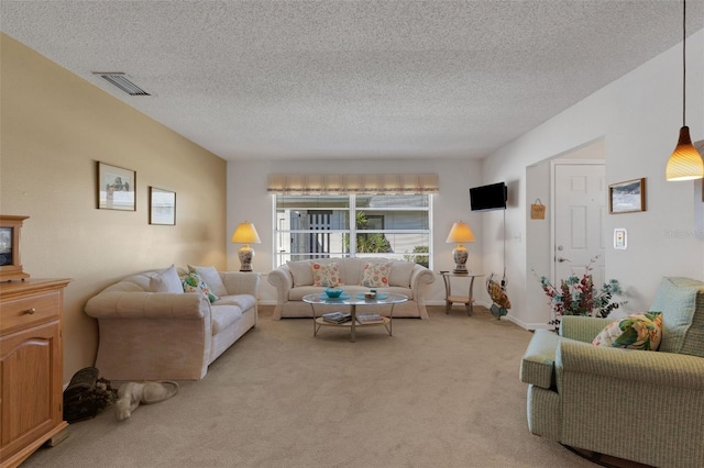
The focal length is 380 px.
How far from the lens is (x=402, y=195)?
6629 millimetres

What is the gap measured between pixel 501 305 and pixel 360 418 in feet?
10.9

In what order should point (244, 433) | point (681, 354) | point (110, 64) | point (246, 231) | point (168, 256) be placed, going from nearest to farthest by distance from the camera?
point (681, 354), point (244, 433), point (110, 64), point (168, 256), point (246, 231)

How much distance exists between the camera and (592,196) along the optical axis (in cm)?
484

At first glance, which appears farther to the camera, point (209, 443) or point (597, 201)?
point (597, 201)

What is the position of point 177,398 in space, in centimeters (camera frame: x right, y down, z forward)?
(-128, 121, 281)

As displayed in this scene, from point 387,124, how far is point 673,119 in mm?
2623

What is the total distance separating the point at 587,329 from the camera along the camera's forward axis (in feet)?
8.77

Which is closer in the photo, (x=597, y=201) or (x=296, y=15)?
(x=296, y=15)

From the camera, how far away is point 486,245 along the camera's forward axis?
20.8 ft

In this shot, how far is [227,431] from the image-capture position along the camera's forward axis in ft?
7.68

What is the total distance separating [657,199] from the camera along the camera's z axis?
2.79 meters

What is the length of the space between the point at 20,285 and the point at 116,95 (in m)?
2.22

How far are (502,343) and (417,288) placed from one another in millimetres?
1468

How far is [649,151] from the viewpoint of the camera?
287 centimetres

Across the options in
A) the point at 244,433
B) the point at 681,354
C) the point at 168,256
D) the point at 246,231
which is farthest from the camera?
the point at 246,231

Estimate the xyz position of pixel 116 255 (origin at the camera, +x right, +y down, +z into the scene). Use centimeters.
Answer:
(-222, 20, 360)

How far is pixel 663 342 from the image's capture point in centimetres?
204

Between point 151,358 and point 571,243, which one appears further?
point 571,243

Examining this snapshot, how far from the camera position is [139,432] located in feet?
7.66

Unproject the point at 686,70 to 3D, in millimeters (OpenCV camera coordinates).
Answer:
(2231, -1088, 2545)

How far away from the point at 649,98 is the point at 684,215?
3.09 ft

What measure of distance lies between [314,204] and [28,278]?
15.6 ft
